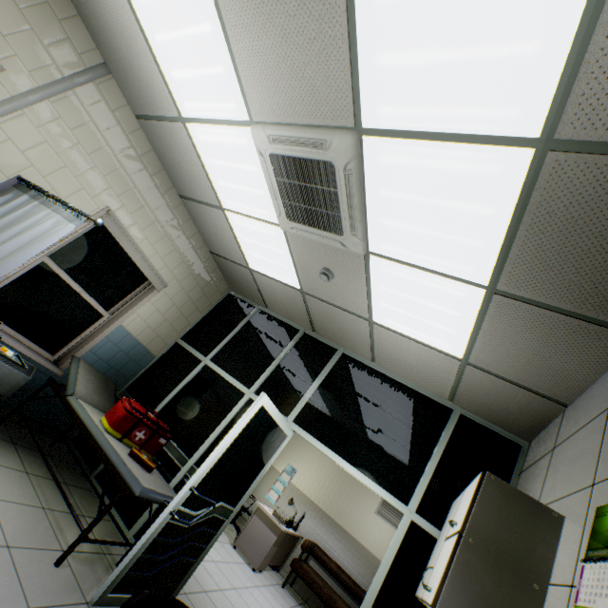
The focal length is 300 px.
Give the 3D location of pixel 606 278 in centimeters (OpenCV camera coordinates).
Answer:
(165, -14, 166)

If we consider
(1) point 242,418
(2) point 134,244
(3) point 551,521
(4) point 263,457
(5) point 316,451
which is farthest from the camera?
(5) point 316,451

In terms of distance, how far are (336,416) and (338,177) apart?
2.79m

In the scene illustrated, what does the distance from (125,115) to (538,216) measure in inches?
162

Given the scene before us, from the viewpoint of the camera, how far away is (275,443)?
3.57 meters

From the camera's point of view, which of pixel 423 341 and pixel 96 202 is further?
pixel 96 202

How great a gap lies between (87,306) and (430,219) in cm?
421

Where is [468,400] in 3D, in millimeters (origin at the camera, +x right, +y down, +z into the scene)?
(1793, 1049, 3307)

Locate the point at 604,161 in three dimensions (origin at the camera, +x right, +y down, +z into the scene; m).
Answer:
(1.33, -0.63, 1.34)

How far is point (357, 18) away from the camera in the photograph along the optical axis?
154 cm

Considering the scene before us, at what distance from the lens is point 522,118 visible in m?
1.41

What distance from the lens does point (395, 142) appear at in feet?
6.08

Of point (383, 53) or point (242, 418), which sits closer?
point (383, 53)

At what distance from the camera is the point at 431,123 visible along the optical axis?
1662mm

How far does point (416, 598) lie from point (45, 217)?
423 centimetres

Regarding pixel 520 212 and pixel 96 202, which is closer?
pixel 520 212

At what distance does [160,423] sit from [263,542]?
13.8 ft

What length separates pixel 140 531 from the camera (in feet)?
11.1

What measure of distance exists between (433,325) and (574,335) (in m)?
0.99

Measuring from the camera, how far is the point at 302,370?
4.29 metres

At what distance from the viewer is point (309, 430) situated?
3719mm

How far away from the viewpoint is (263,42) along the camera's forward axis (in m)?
1.93

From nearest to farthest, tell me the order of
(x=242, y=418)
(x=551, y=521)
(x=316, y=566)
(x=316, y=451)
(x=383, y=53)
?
1. (x=383, y=53)
2. (x=551, y=521)
3. (x=242, y=418)
4. (x=316, y=566)
5. (x=316, y=451)
